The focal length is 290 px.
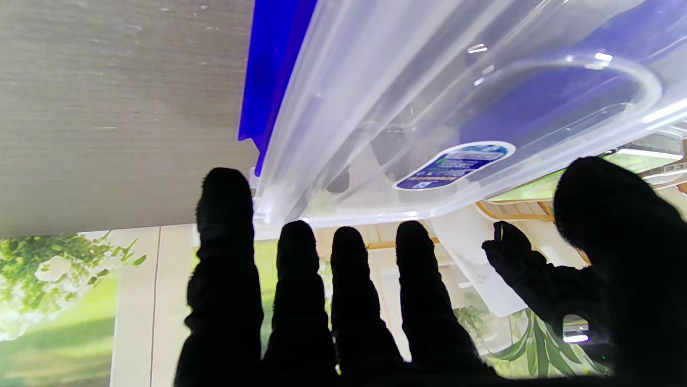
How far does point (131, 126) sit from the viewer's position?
17.4 cm

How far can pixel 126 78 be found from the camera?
5.48 inches

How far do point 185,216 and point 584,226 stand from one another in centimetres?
40.1

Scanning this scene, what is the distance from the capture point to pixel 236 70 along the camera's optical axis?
5.81 inches

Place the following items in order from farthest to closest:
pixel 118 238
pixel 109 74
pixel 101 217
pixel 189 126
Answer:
pixel 118 238, pixel 101 217, pixel 189 126, pixel 109 74

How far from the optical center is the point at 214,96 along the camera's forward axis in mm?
164

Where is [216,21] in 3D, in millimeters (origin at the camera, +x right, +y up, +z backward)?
(-55, 70, -120)

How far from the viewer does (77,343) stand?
354 mm

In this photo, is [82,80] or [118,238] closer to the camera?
[82,80]

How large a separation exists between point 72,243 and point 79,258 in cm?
2.3

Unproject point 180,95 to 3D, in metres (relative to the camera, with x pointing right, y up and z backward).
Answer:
(-0.092, 0.052, -0.158)

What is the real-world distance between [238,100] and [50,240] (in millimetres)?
414

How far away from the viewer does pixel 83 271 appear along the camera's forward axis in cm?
38.4

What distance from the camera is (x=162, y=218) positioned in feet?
1.19

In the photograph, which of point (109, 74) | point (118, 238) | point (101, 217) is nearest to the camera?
point (109, 74)

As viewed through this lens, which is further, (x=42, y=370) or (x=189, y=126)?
(x=42, y=370)

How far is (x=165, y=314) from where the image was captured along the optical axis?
15.14 inches

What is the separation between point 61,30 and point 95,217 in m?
0.29

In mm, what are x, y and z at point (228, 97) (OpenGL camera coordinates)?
(-69, 53, -166)

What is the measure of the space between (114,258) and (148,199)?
0.18 metres

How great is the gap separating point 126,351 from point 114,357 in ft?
0.04

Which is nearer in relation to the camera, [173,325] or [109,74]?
[109,74]

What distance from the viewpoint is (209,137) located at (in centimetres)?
20.1
